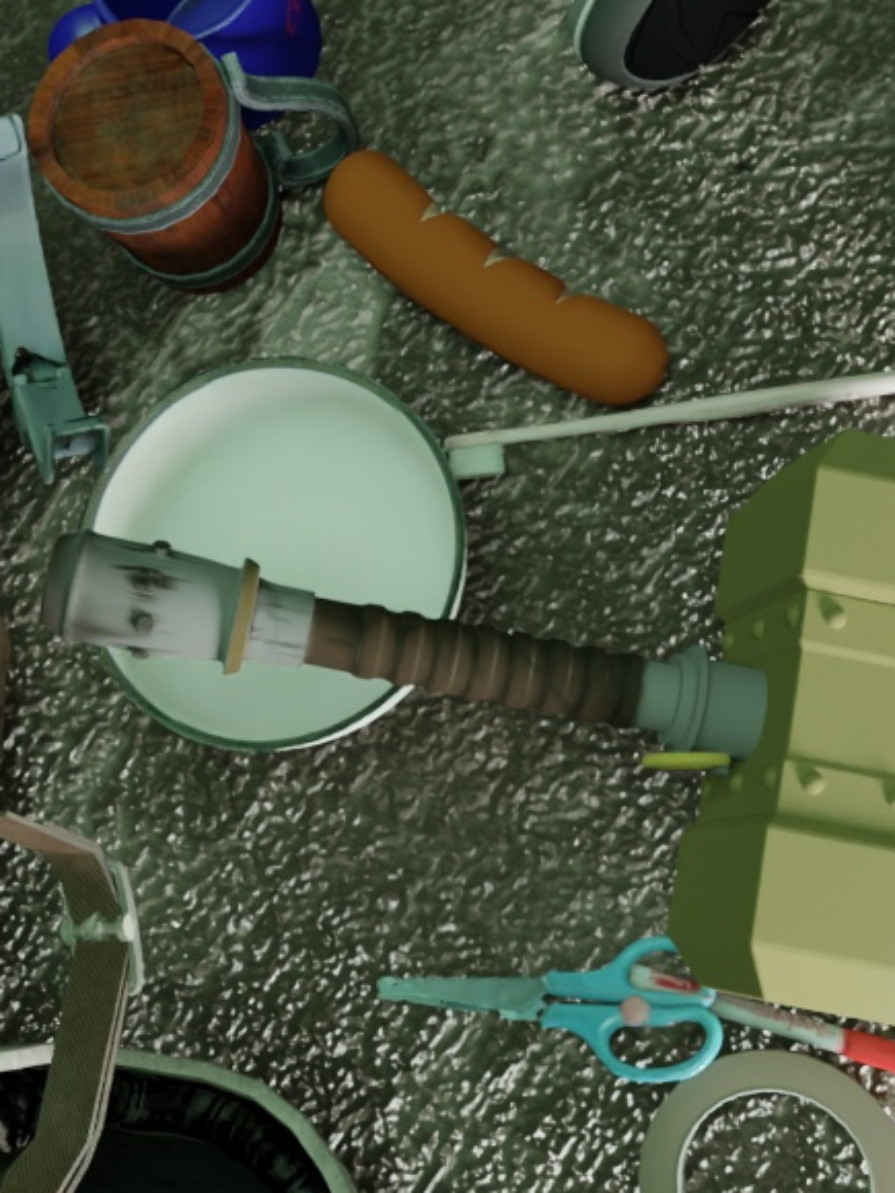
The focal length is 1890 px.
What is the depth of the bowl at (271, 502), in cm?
74.4
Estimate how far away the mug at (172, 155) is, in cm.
77.1
